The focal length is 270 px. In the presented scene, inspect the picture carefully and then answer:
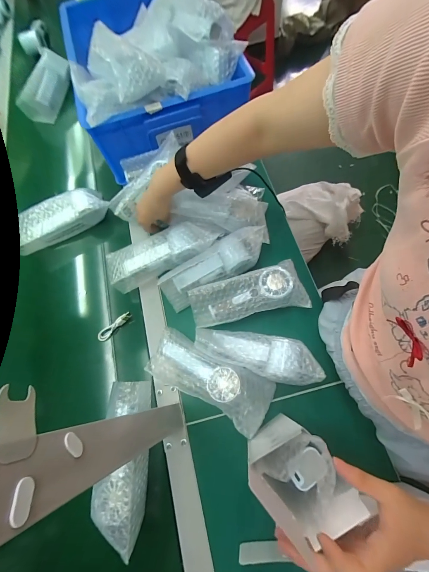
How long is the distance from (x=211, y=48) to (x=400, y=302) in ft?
1.890

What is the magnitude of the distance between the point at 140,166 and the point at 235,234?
10.71 inches

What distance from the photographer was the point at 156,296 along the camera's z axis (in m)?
0.548

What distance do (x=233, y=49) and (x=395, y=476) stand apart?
0.780m

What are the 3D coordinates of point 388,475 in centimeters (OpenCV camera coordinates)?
(26.0, 28.2, 39.6)

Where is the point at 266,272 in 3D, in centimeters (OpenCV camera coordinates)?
(9.1, -2.4, 46.4)

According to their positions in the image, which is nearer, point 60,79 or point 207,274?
point 207,274

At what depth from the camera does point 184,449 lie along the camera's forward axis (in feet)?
1.432

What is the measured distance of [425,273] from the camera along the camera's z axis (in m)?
0.182

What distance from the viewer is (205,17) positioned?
18.91 inches

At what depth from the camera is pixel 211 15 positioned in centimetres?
47.8

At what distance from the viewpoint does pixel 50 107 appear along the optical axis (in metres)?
0.761

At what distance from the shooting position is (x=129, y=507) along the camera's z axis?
36.1cm

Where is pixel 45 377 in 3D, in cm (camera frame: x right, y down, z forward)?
(-49.7, 27.0, 78.1)

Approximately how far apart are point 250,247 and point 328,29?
259.1cm

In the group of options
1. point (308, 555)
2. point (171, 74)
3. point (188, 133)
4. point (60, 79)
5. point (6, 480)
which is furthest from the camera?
point (60, 79)

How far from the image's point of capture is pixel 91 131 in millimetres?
500

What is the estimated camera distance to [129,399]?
1.306 feet

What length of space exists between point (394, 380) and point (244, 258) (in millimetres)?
291

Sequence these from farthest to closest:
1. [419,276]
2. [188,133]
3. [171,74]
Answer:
1. [188,133]
2. [171,74]
3. [419,276]

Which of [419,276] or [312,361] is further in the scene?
[312,361]

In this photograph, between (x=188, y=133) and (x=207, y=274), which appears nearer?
(x=207, y=274)

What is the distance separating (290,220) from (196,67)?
723 mm
